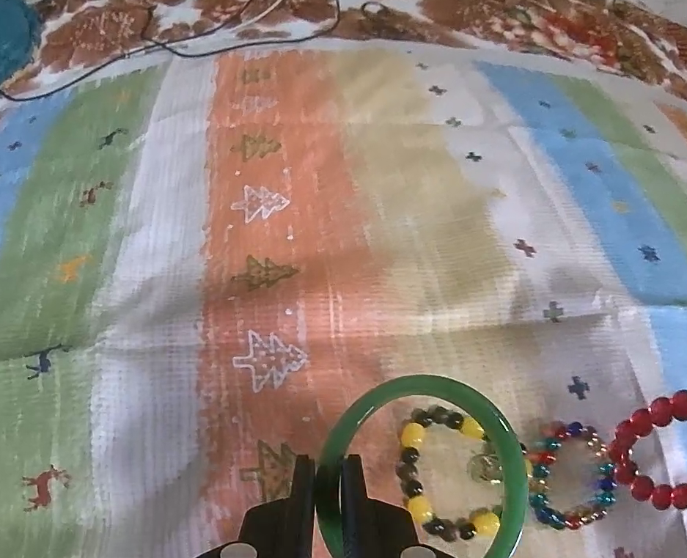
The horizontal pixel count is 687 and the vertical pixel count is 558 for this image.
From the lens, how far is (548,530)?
0.666 feet

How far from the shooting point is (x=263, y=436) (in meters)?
0.23

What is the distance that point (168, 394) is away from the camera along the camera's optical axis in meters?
0.23

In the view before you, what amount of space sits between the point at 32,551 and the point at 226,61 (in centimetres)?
50.6

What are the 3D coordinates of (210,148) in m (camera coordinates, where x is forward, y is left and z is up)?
(0.371, 0.113, 0.117)

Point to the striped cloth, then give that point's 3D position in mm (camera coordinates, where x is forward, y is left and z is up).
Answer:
[171,230], at (313, 125, 39)

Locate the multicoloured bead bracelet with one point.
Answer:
(575, 476)

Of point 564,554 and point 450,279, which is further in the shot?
point 450,279

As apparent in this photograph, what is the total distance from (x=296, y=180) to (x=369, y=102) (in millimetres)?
144

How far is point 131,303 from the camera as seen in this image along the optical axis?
0.27m

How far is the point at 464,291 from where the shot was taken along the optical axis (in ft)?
0.96

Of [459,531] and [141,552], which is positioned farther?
[459,531]

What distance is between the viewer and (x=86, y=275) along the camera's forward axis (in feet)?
0.93

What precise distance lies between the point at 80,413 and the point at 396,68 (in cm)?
46.8

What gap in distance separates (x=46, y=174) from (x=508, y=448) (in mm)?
432

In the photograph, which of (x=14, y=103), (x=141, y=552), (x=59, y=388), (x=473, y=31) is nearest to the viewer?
(x=141, y=552)

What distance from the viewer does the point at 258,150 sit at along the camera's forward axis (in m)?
0.37

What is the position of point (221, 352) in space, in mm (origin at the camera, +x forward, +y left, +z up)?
(254, 71, -42)

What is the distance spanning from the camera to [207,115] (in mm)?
403

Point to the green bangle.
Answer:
(509, 457)
